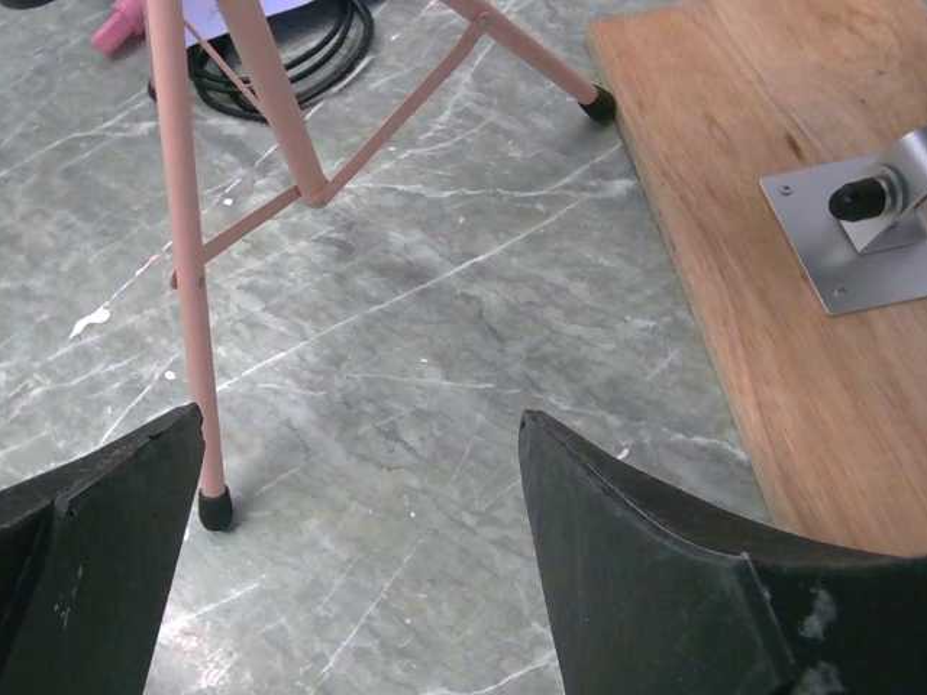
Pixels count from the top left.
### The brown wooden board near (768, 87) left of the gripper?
No.

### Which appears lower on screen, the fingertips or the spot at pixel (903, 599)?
The spot at pixel (903, 599).

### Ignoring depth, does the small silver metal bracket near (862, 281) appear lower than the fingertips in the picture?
No.

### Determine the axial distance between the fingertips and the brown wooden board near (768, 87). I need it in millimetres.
Roughly 329 mm.

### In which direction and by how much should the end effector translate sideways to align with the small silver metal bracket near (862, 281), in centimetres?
Right by 28.2 cm.

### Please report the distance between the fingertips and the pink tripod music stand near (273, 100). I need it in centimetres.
Roughly 21.6 cm.

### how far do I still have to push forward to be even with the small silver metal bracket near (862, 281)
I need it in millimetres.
Roughly 178 mm.

